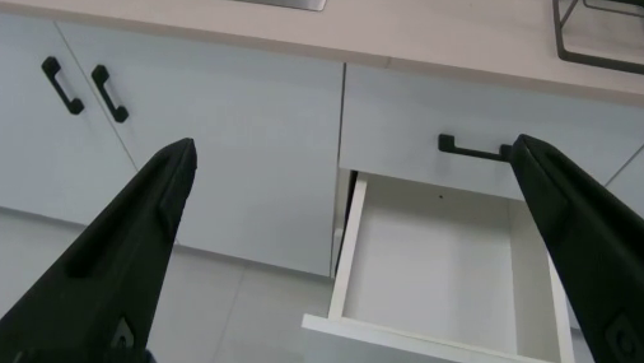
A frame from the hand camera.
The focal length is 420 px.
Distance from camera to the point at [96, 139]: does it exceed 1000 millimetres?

no

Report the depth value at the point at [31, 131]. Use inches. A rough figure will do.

approximately 29 inches

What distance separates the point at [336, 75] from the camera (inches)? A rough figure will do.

approximately 19 inches

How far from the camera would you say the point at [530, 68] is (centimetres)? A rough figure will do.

approximately 42 centimetres

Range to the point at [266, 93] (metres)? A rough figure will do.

approximately 0.53 metres

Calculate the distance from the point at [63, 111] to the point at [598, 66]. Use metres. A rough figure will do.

approximately 0.75 metres

